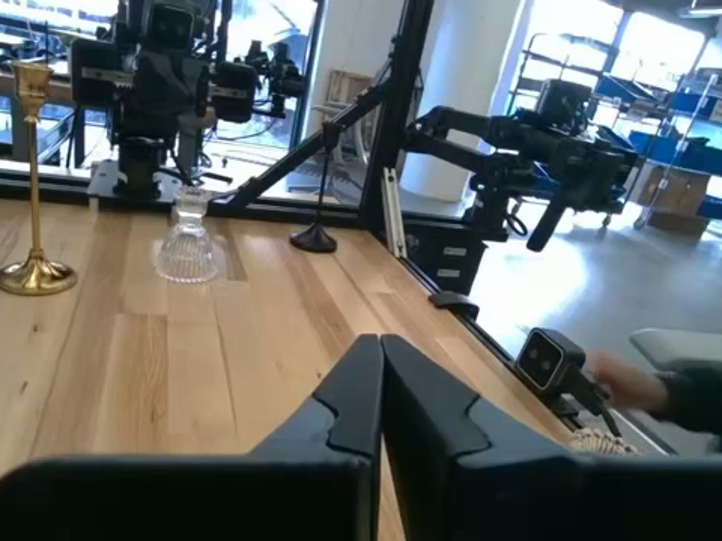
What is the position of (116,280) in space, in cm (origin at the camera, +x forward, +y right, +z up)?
(48.9, -25.3, -1.0)

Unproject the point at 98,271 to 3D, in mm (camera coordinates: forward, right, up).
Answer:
(497, -276, -1)

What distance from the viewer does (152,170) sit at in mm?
677

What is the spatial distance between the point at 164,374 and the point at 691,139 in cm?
526.1

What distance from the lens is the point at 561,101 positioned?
77.0 cm

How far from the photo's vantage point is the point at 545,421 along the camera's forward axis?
42.3 centimetres

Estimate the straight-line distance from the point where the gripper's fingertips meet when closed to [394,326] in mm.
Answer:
419

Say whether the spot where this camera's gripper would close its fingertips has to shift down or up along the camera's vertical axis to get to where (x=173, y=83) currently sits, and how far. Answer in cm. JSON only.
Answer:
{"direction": "up", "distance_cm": 22.0}

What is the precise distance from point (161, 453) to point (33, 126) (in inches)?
12.11

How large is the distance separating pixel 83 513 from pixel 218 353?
0.394 m

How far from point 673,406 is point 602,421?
0.416ft

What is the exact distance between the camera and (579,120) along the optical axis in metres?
0.775

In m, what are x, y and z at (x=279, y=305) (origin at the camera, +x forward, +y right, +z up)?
(0.514, -0.088, -0.037)

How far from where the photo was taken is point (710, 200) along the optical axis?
4.453m

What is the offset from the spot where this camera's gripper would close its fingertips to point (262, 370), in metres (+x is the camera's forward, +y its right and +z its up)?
(0.293, -0.087, -0.063)

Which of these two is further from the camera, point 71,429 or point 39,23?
point 39,23

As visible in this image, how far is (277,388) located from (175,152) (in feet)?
1.395

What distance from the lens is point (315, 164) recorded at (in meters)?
0.832

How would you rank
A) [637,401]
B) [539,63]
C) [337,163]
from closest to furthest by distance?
[637,401] → [337,163] → [539,63]

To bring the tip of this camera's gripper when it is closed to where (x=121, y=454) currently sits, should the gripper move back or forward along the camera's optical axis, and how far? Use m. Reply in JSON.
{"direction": "forward", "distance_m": 0.178}

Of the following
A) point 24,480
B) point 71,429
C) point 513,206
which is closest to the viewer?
point 24,480

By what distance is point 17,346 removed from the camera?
361mm

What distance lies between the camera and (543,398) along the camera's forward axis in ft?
1.474

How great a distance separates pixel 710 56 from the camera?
432.2 cm

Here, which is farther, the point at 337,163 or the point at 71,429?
the point at 337,163

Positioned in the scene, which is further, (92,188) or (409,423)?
(92,188)

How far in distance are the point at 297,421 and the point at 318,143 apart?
699 mm
